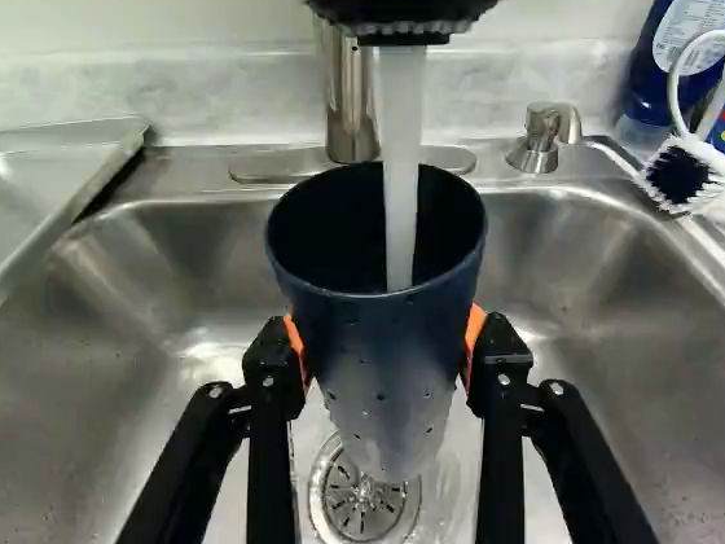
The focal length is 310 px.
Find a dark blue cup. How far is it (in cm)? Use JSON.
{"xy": [385, 350], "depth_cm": 8.7}
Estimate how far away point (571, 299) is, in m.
0.350
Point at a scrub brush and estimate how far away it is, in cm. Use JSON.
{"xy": [689, 178], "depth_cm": 24.8}
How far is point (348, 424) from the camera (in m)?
0.122
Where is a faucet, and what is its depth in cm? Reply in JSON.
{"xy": [550, 122], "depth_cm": 29.5}
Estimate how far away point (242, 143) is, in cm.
37.3
